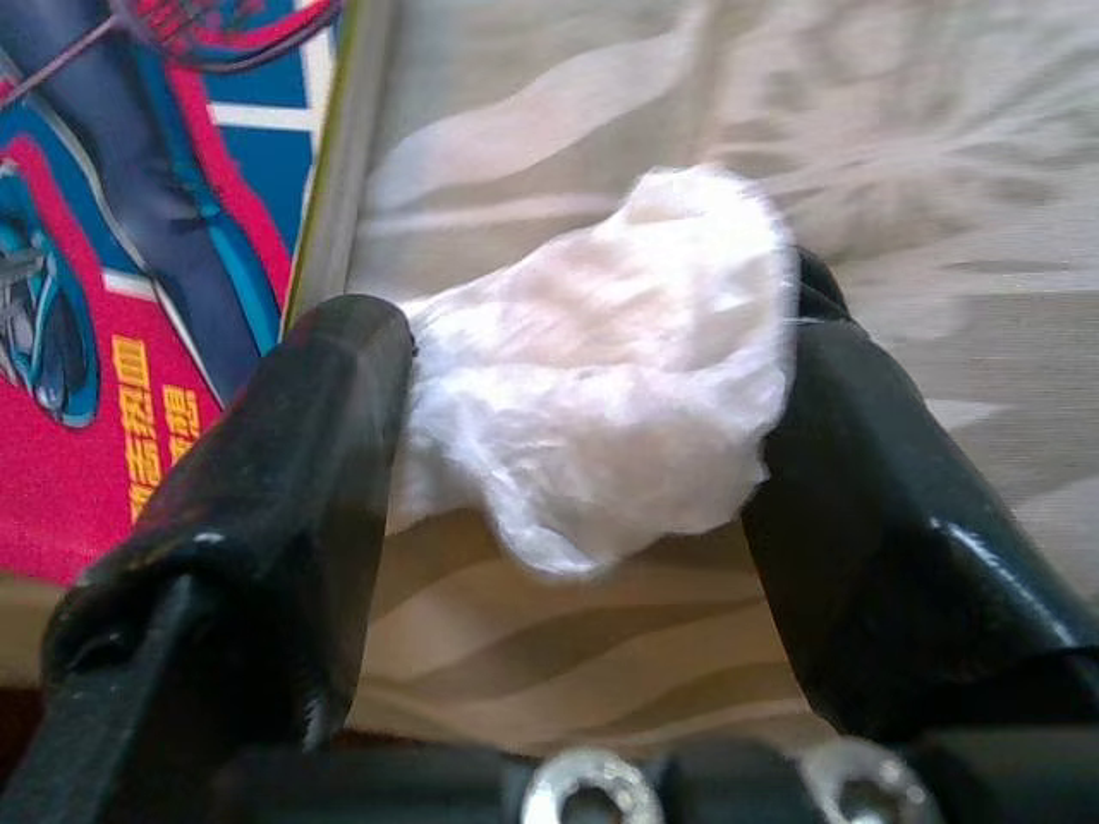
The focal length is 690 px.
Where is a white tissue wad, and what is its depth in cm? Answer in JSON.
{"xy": [601, 381], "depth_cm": 7.6}
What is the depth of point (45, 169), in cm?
11.1
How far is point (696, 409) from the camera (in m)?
0.07
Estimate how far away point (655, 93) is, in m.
0.10
